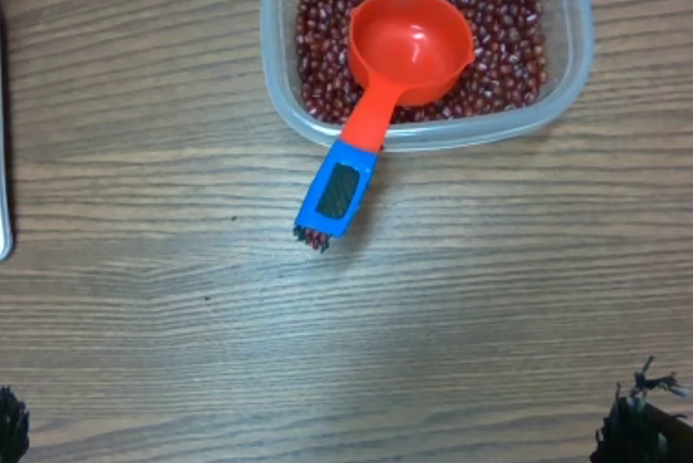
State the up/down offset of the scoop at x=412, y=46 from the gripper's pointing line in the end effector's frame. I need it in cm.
1.5 centimetres up
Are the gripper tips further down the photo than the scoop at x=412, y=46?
Yes
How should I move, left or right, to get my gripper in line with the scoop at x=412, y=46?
Right
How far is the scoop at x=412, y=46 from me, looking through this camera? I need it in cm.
~33.3 centimetres
